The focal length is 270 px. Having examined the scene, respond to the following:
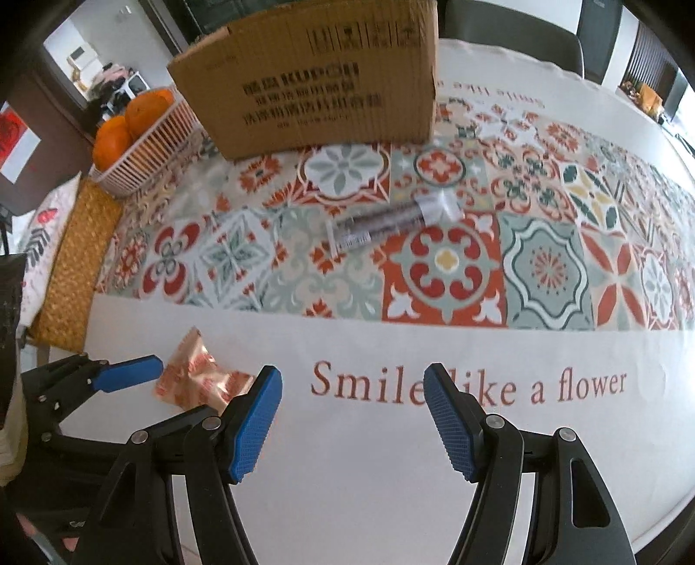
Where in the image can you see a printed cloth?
(39, 243)

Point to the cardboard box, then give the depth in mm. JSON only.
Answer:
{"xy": [321, 91], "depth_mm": 176}

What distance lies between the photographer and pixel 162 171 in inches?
12.10

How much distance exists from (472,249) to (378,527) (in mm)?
224

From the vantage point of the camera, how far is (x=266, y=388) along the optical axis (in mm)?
98

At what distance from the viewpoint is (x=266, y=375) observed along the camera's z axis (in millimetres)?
106

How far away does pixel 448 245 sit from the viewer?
195mm

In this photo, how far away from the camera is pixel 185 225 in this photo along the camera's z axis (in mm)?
253

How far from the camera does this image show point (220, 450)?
0.211 ft

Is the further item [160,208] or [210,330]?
[160,208]

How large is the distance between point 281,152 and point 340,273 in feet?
0.55

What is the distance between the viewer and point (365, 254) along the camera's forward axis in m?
0.20

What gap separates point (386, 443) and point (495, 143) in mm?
301

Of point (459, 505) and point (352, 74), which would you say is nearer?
point (459, 505)

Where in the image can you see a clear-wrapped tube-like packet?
[391, 221]

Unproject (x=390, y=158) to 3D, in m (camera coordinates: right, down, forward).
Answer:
(0.038, -0.135, 0.231)

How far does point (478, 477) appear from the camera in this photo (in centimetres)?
5.9

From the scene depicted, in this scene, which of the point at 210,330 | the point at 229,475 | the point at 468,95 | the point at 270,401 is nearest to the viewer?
the point at 229,475

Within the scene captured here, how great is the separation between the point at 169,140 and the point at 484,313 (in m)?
0.46

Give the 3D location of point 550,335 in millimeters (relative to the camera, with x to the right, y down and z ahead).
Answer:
(151, 27, 162)
